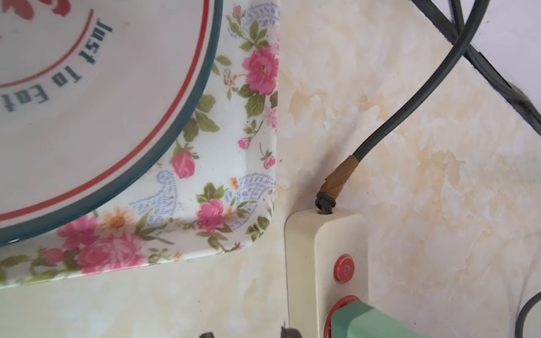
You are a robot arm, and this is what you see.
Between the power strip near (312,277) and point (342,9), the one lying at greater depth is point (342,9).
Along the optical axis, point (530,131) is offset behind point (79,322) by 29.4 cm.
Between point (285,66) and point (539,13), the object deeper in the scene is point (539,13).
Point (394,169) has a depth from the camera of 26.5 cm.
